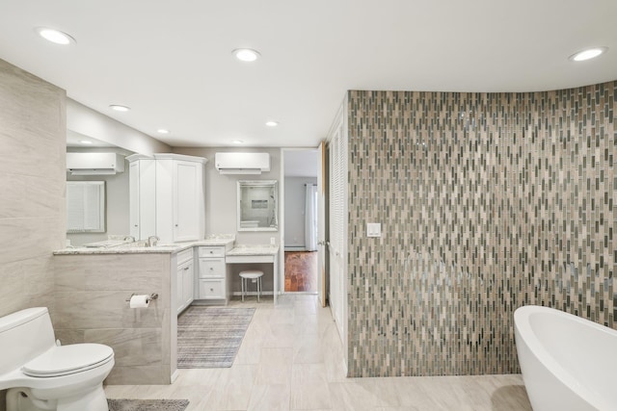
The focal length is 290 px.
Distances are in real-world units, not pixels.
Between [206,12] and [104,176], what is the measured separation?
234cm

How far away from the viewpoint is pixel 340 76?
218 cm

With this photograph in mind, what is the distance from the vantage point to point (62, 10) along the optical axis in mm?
1431

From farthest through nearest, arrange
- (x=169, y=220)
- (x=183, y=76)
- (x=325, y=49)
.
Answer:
(x=169, y=220) → (x=183, y=76) → (x=325, y=49)

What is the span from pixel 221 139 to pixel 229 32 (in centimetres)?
267

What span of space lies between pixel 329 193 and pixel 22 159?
3.08 metres

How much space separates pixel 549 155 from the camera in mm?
2463

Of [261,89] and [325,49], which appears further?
[261,89]

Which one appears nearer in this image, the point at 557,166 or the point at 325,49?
the point at 325,49

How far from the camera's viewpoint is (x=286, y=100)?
2.65 m

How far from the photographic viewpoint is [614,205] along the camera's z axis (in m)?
2.26

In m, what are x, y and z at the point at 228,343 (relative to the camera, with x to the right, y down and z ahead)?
(-0.85, 1.47, 3.13)

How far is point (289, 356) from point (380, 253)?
1.36 metres

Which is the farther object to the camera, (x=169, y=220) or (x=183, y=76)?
(x=169, y=220)

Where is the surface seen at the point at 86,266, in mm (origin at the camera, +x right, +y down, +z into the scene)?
(-1790, 489, 2371)

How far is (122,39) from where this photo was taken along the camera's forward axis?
1.68 meters

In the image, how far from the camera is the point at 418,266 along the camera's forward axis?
2.50 m

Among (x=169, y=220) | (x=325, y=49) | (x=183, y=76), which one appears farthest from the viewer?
(x=169, y=220)

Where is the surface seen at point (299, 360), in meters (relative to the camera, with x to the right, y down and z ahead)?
(-0.09, 1.46, 2.77)

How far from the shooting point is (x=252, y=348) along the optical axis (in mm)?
3002

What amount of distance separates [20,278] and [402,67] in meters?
3.03

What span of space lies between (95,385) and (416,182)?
2721 mm

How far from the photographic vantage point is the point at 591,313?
7.70 feet
